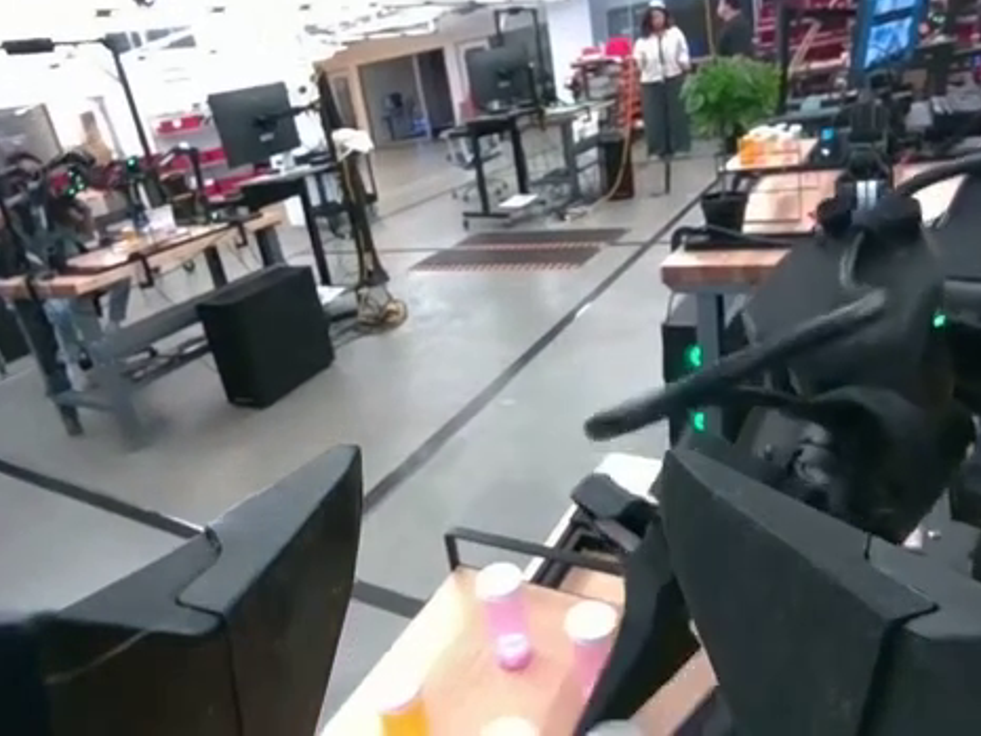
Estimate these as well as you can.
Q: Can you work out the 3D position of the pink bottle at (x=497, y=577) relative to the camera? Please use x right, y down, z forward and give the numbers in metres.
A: (0.021, 0.128, 0.408)
